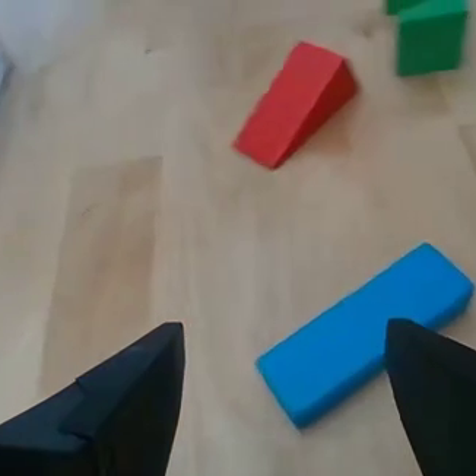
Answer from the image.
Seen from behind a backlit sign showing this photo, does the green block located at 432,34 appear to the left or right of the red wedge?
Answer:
left
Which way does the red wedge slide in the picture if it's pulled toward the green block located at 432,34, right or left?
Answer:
right
